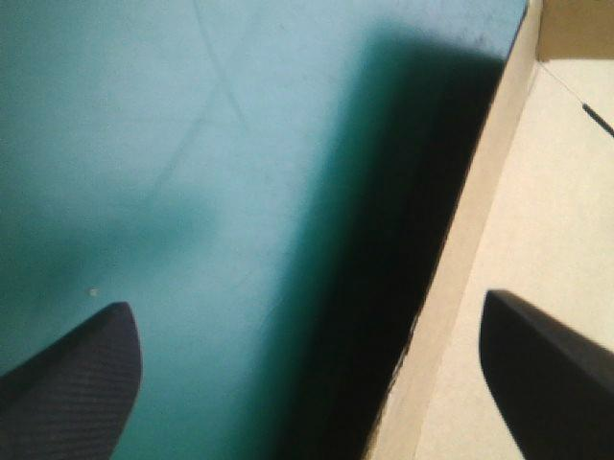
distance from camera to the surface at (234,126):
0.19 m
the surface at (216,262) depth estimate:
0.19 m
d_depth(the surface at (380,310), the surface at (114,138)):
0.08 m
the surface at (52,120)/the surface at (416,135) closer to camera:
the surface at (52,120)
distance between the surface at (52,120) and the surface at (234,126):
0.07 m
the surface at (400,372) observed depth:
0.18 m
